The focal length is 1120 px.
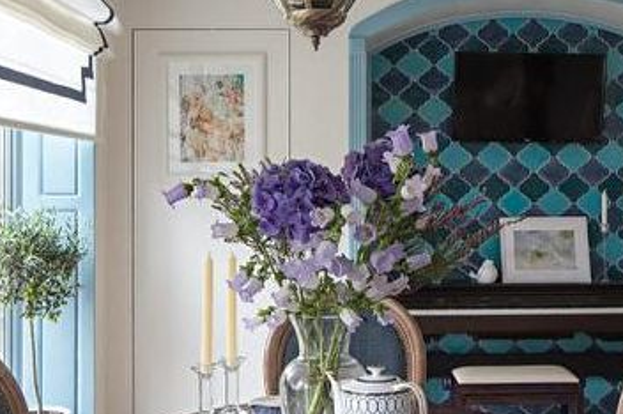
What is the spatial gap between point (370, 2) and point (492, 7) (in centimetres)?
67

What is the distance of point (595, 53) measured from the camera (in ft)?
18.9

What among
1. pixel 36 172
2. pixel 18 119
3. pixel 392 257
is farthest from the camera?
pixel 36 172

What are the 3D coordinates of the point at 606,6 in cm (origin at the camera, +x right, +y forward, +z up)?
(141, 533, 97)

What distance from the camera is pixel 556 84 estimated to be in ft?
18.8

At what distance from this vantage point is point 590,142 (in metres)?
5.76

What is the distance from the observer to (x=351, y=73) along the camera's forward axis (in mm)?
5305

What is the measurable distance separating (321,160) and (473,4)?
3.50 feet

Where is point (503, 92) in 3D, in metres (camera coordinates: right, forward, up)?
(0.99, 5.74, 0.59)

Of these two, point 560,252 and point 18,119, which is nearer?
point 18,119

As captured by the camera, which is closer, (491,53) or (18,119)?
(18,119)

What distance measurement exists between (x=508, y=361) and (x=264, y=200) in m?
4.07

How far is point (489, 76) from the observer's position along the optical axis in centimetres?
575

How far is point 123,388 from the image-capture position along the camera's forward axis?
5.34 metres

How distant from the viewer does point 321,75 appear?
532cm

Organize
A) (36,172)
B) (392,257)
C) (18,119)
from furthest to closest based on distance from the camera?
(36,172)
(18,119)
(392,257)

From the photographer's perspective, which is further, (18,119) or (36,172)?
(36,172)

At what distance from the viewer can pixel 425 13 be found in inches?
211

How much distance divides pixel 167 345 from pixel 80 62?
4.54ft

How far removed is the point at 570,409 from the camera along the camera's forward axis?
509 cm

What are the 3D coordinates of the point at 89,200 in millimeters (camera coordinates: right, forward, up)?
(-965, 5105, 21)

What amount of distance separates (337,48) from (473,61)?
0.83 m

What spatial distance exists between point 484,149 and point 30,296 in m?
2.50
